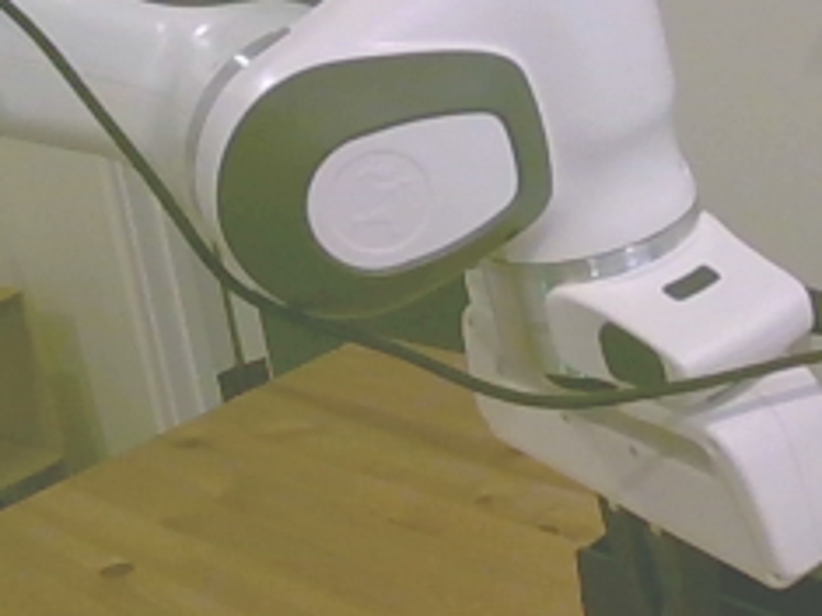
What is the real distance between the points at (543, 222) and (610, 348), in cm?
5.0
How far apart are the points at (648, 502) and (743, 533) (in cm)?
5.5
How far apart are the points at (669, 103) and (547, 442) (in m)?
0.172
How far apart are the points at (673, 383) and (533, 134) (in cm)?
9.6
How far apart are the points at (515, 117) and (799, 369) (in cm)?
13.7
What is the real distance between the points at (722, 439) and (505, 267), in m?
0.100
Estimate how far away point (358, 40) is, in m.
0.442
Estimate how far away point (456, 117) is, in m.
0.436
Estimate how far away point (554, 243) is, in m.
0.487
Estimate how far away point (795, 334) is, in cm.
48.1
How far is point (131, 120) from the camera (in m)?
0.519
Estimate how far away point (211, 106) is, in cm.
45.5
